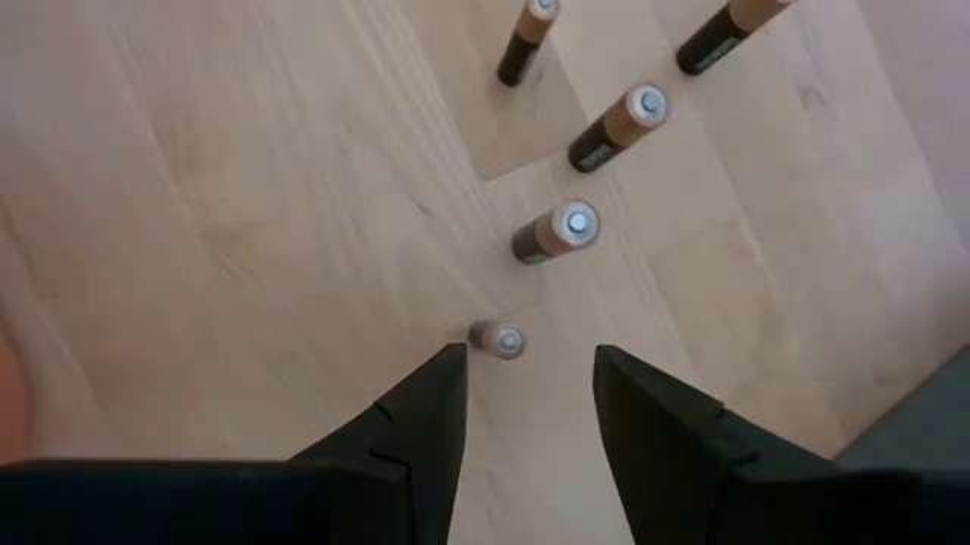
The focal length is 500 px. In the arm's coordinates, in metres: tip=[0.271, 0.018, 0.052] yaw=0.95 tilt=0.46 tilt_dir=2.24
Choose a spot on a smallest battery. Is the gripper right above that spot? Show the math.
Smallest battery: at (497, 339)
Spot straight below the gripper: (520, 355)
Error right in the image ≈ -0.005 m
Error up in the image ≈ 0.004 m
Image right, in the arm's axes = (cos(yaw), sin(yaw)) = (cos(0.95), sin(0.95)) = (0.582, 0.813)
Image up, in the arm's axes = (-sin(yaw), cos(yaw)) = (-0.813, 0.582)
Move = error right × image right + error up × image up = -0.005 × (0.582, 0.813) + 0.004 × (-0.813, 0.582) = (-0.006, -0.002) m
Target = tip + move = (0.271, 0.018) + (-0.006, -0.002) = (0.265, 0.016) m
Distance to move = √((-0.006)² + (-0.002)²) = 0.006 m
Lined up (within 0.02 m)? 0.006 < 0.02, so yes
